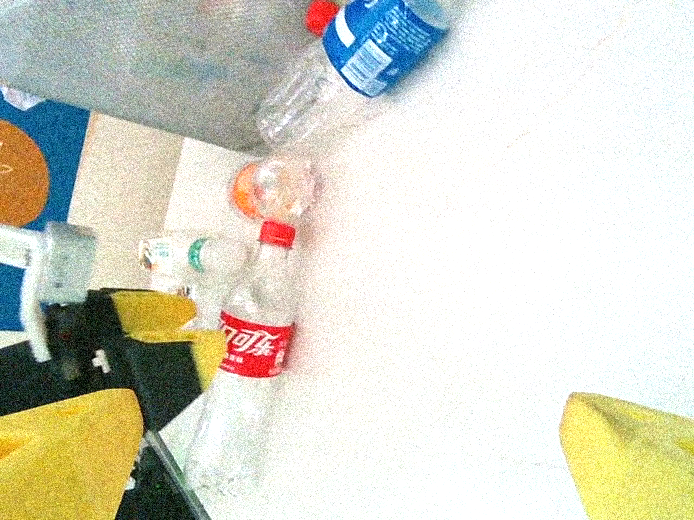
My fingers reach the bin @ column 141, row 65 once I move 0.156 m left, 0.060 m up and 0.277 m forward.
